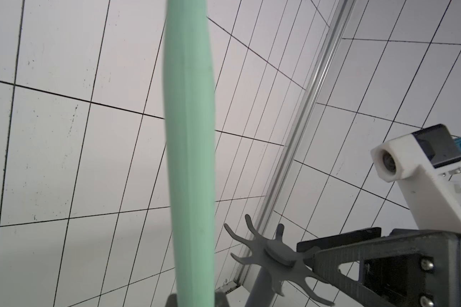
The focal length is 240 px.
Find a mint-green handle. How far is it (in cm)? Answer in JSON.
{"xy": [189, 74], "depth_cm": 4.8}
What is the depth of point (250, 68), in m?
0.492
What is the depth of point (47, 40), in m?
0.261
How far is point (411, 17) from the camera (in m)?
0.531
